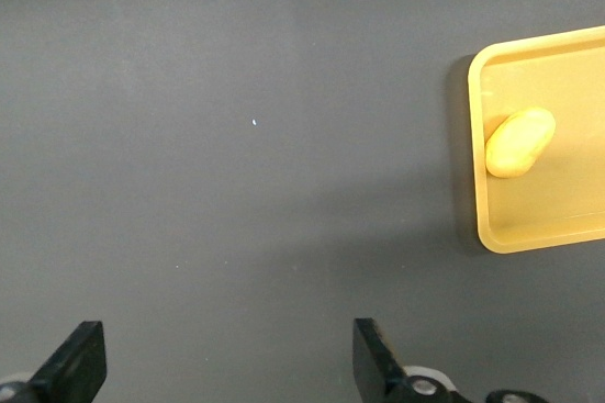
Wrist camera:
Is the potato's pixel x-coordinate less than half the image width?
Answer:
no
Is the part of the tray at (x=539, y=231) lost if only the left half of the frame is kept?
Answer:
yes
Suppose a robot drags the potato a little to the left. Relative to the image, is that away from the centre or toward the centre?
Answer:
toward the centre
